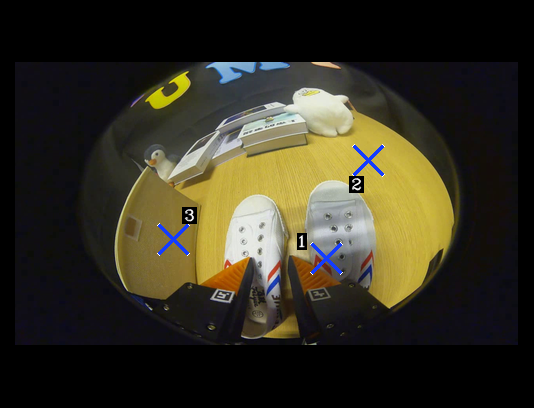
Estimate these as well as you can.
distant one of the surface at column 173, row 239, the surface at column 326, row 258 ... The surface at column 173, row 239.
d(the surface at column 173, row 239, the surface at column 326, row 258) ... 10 in.
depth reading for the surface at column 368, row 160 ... 8 in.
